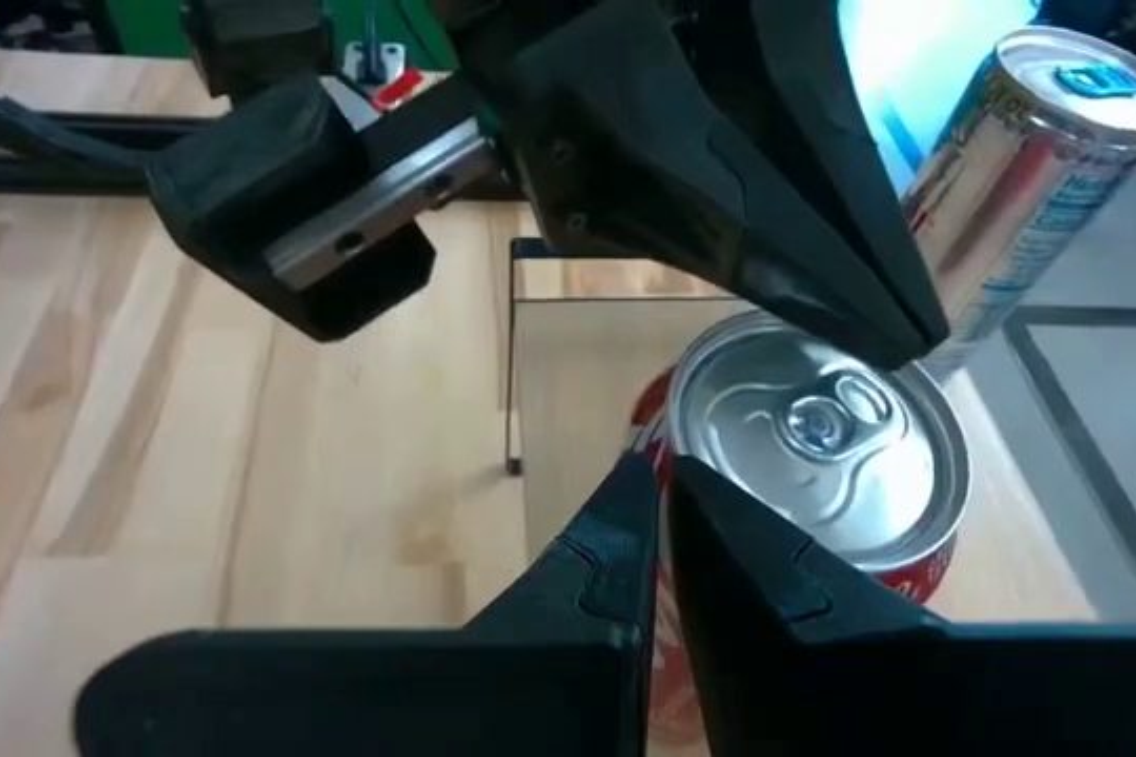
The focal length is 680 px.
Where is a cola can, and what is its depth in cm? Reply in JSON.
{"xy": [1069, 106], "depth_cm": 18.4}
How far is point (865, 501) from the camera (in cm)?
11.6
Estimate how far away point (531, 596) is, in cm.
6.3
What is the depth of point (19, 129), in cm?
46.2
